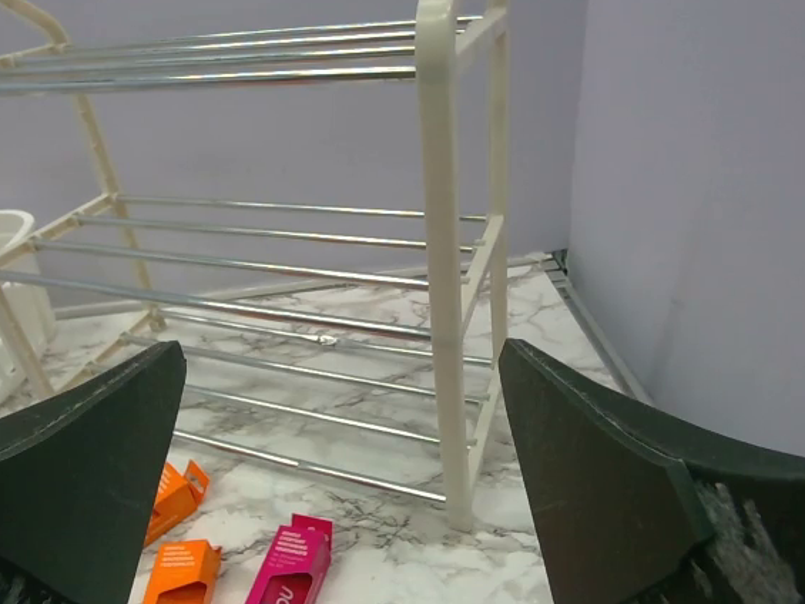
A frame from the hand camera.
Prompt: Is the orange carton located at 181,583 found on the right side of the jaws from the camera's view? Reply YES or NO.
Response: NO.

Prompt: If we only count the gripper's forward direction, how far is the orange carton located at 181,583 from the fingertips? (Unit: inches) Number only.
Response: 0.4

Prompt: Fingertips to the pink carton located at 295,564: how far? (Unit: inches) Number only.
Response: 12.4

